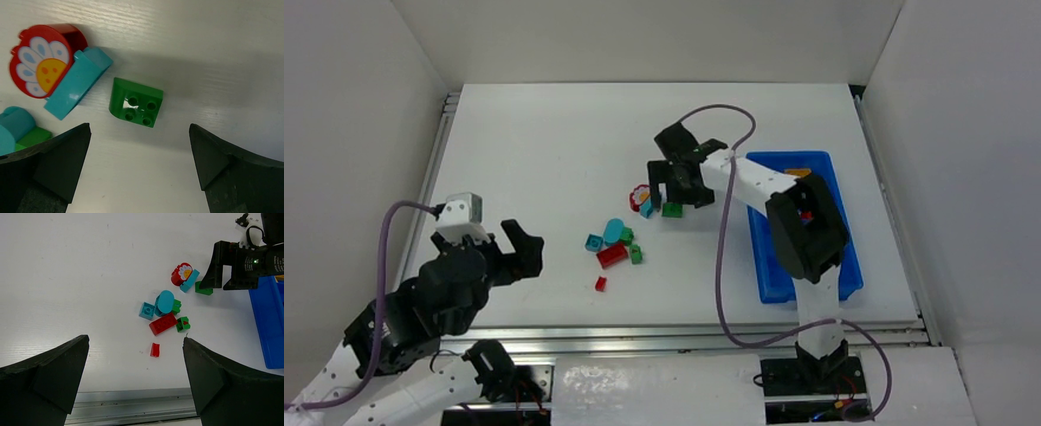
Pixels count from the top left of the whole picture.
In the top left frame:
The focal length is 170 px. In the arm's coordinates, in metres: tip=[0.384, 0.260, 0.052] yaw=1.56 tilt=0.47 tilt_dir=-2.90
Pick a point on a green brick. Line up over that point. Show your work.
Green brick: at (137, 108)
Where the gripper would land: (140, 122)
Gap right in the image ≈ -0.003 m
Gap up in the image ≈ 0.014 m
Image right, in the arm's axes = (cos(yaw), sin(yaw)) = (cos(1.56), sin(1.56)) = (0.011, 1.000)
Image up, in the arm's axes = (-sin(yaw), cos(yaw)) = (-1.000, 0.011)
Move = gap right · image right + gap up · image up = -0.003 · (0.011, 1.000) + 0.014 · (-1.000, 0.011) = (-0.014, -0.003) m
Target = tip + move = (0.384, 0.260) + (-0.014, -0.003) = (0.370, 0.257) m
Distance to move = √((-0.014)² + (-0.003)²) = 0.014 m
Already lined up (within 0.02 m)? 0.014 < 0.02, so yes
